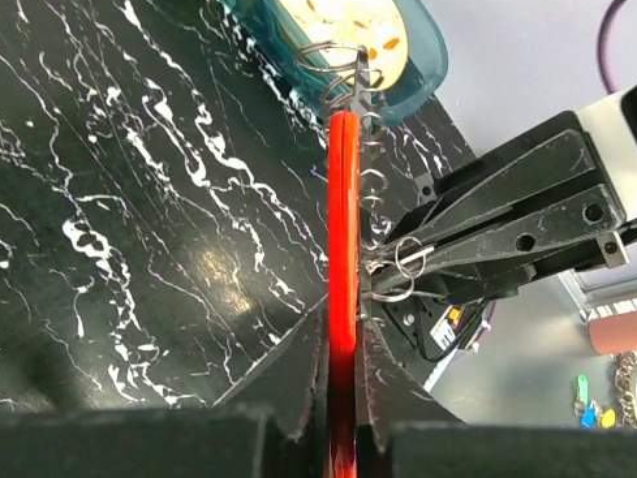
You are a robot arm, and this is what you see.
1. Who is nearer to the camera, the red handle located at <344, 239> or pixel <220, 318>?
red handle located at <344, 239>
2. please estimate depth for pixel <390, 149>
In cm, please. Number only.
69.8
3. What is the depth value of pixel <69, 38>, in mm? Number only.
494
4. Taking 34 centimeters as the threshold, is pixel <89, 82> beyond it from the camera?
Yes
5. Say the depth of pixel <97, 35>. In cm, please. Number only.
51.1
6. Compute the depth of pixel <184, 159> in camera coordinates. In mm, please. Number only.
519
